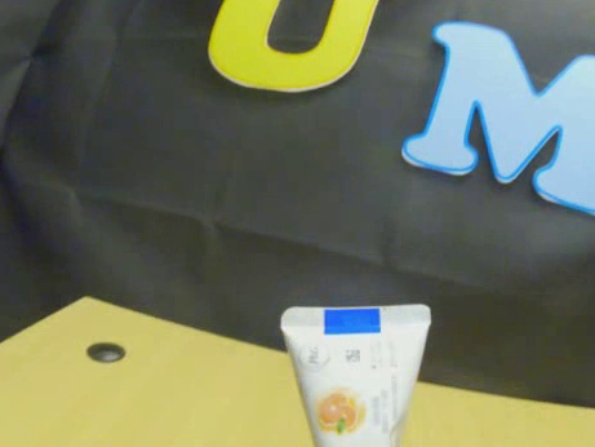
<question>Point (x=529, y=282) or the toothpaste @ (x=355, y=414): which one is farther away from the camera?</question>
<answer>point (x=529, y=282)</answer>
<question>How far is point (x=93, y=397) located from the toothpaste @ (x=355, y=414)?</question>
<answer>45.7 centimetres</answer>
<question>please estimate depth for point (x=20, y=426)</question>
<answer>32.8 centimetres</answer>
